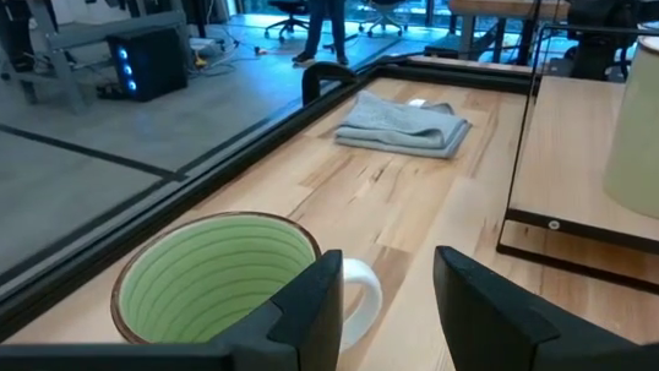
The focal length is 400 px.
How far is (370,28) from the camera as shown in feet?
16.009

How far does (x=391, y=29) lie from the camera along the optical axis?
16.392ft

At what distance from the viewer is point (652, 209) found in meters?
0.283

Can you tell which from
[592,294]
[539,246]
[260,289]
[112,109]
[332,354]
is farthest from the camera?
[112,109]

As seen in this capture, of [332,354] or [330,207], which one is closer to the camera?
[332,354]

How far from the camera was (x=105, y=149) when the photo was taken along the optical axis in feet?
8.418

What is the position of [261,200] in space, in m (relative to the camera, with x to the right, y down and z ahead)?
(-0.070, 0.016, 0.418)

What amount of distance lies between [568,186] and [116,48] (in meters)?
3.549

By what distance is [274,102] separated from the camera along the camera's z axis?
10.560 feet

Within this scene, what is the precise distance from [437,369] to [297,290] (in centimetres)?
20.2

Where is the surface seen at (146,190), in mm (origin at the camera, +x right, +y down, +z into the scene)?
(-957, 27, 2124)

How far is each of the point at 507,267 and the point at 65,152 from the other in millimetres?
2899

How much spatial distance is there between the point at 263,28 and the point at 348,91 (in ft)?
17.044

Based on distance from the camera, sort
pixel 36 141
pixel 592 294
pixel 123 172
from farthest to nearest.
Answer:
pixel 36 141 → pixel 123 172 → pixel 592 294

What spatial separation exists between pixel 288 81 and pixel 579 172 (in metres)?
3.487

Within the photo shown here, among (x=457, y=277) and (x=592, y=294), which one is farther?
(x=592, y=294)

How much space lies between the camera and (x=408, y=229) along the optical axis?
36.3 centimetres

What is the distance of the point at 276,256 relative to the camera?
0.676ft

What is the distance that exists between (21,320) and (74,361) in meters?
0.328

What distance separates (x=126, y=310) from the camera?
16.6cm

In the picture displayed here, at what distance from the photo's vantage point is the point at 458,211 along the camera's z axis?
1.261ft

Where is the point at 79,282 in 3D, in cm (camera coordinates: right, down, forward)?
(-19.7, 7.7, 31.9)

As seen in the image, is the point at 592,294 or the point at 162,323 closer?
the point at 162,323
